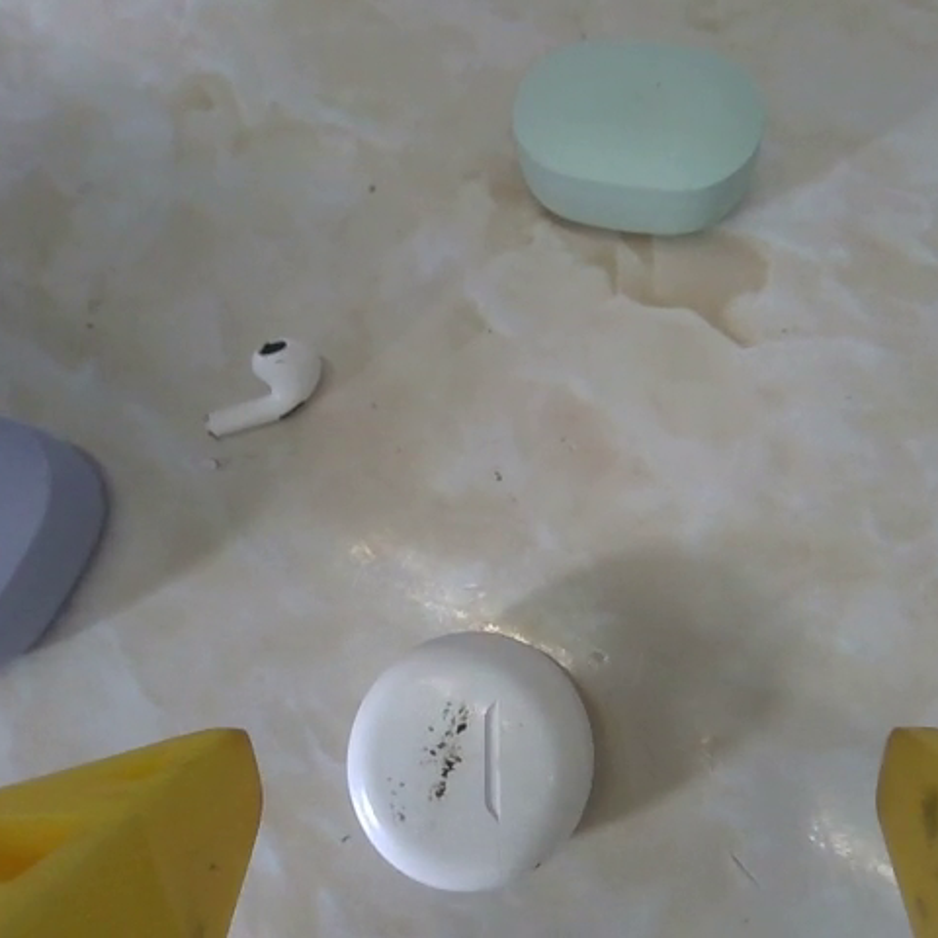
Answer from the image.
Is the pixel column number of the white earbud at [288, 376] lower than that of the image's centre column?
yes
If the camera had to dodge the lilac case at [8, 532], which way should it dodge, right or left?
right
